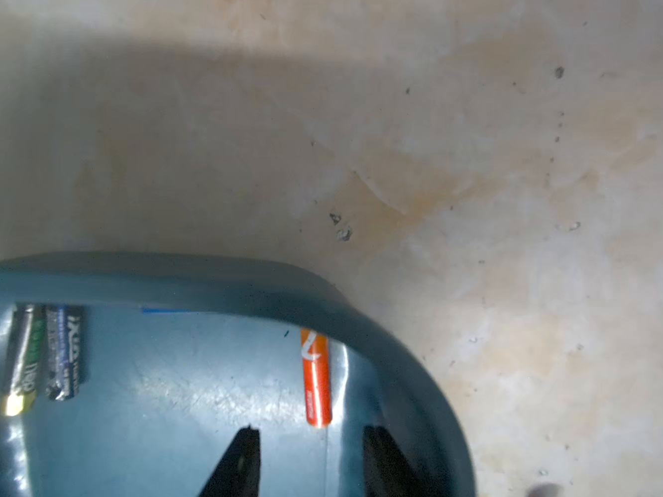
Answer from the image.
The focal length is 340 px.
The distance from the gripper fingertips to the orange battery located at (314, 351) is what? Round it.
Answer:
roughly 0.03 metres
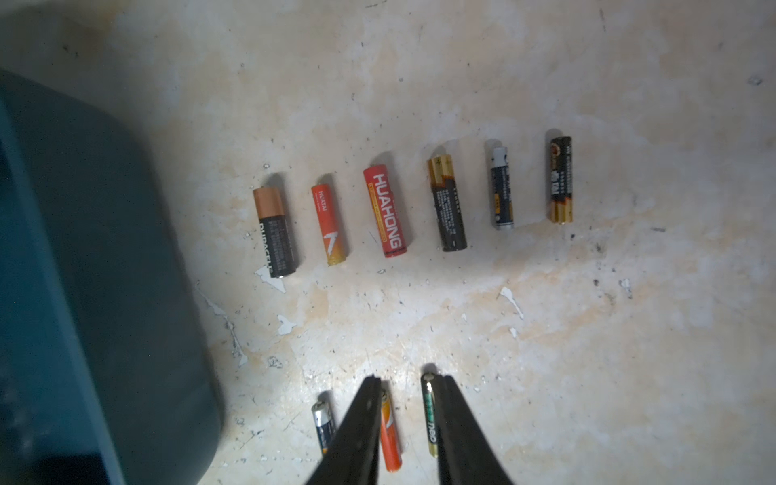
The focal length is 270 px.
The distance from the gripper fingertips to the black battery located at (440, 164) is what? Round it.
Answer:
roughly 0.10 metres
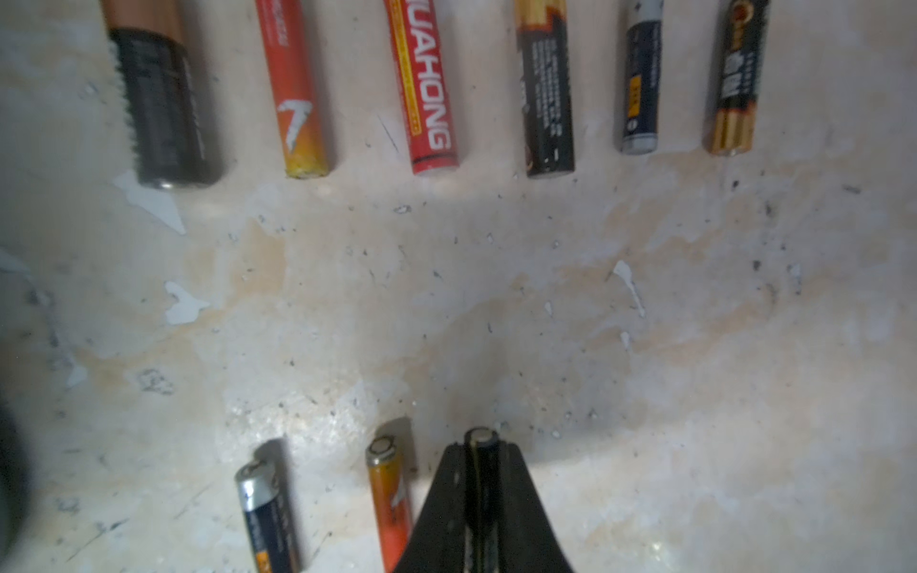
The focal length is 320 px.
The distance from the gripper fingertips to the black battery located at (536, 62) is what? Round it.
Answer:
roughly 0.11 metres
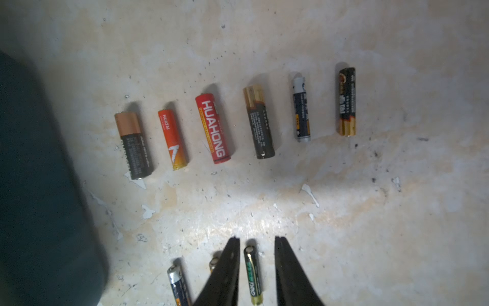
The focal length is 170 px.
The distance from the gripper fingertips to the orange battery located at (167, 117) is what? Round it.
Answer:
roughly 0.10 metres
